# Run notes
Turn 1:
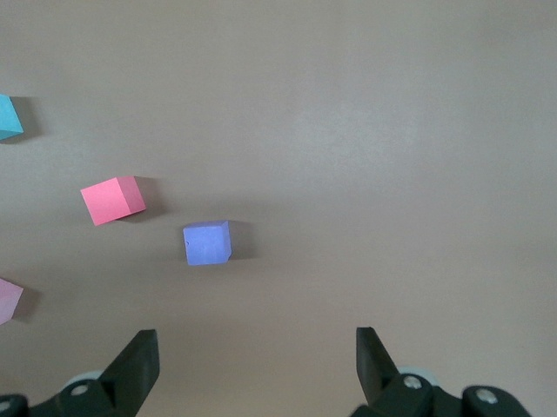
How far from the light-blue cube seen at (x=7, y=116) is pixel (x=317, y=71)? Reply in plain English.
I get 49 cm.

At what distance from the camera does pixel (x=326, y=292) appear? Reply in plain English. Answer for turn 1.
58 cm, roughly.

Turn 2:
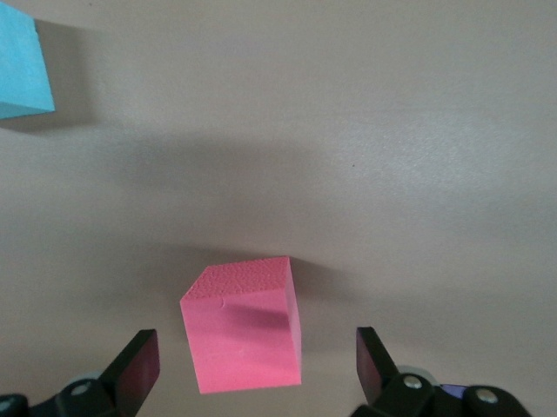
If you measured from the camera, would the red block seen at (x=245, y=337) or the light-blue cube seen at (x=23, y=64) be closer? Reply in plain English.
It's the red block.

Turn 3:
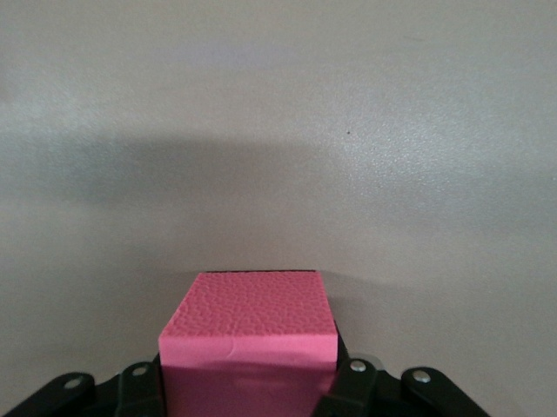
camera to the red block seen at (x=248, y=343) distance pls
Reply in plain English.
Approximately 11 cm.

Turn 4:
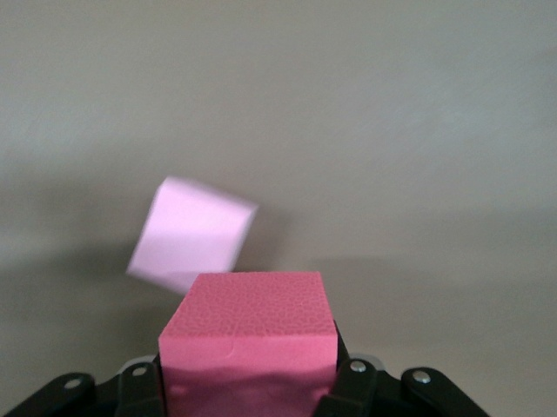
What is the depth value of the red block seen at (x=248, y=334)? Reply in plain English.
That's 11 cm.

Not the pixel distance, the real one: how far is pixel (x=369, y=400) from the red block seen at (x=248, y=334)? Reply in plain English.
4 cm or so.

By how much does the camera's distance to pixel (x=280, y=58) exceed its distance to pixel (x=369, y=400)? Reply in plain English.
About 17 cm further away.

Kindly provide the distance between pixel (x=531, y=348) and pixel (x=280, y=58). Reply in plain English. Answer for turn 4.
Roughly 31 cm.

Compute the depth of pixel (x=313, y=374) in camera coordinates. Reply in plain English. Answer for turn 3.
Around 11 cm.

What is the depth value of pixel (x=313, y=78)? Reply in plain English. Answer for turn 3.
I'd estimate 15 cm.

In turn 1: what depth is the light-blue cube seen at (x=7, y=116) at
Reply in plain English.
Close to 52 cm.

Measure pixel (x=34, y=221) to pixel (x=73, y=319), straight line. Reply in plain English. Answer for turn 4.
About 9 cm apart.

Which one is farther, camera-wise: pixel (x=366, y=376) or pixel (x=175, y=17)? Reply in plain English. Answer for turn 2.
Pixel (x=175, y=17) is farther.

